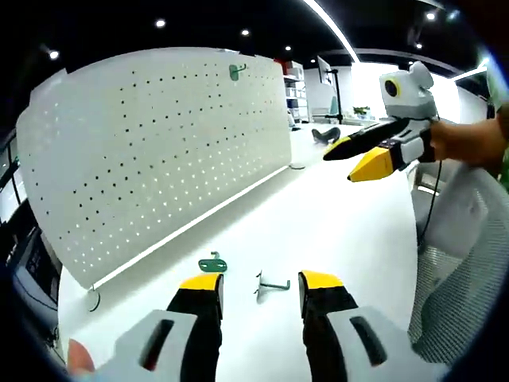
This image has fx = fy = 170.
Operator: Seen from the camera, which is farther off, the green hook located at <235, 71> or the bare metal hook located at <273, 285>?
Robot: The green hook
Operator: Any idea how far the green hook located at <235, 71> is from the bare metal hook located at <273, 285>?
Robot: ~0.438 m
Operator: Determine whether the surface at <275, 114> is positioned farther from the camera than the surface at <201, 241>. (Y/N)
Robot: Y
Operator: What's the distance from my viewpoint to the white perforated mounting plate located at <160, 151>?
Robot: ~0.257 m
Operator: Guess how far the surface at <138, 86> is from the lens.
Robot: ~0.184 m
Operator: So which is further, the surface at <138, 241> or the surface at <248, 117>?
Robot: The surface at <248, 117>
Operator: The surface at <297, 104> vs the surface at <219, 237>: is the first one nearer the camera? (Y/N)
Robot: N
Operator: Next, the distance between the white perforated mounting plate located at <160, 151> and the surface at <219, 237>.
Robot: ~0.193 m
